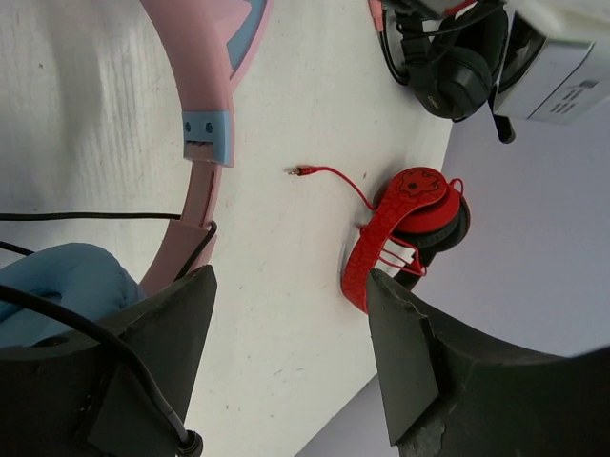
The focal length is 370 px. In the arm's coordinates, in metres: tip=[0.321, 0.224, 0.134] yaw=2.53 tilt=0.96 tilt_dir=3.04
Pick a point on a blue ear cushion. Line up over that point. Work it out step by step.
Blue ear cushion: pixel (67, 285)
Spot straight below the gripper: (138, 203)
Offset right in the image ~ -0.065 m
Offset up in the image ~ 0.012 m (as if seen from straight overhead; perspective puts the point's pixel below the landing spot)
Image right, in the arm's axes = (cos(yaw), sin(yaw)) = (cos(2.53), sin(2.53)) = (-0.819, 0.574)
Image up, in the arm's axes = (-sin(yaw), cos(yaw)) = (-0.574, -0.819)
Move = offset right * image right + offset up * image up = -0.065 * (-0.819, 0.574) + 0.012 * (-0.574, -0.819) = (0.046, -0.047) m
Target = tip + move = (0.321, 0.224) + (0.046, -0.047) = (0.367, 0.177) m
Length of the move = sqrt(0.046**2 + (-0.047)**2) = 0.066 m
Lined up before moving (within 0.02 m)? 0.066 >= 0.02, so no
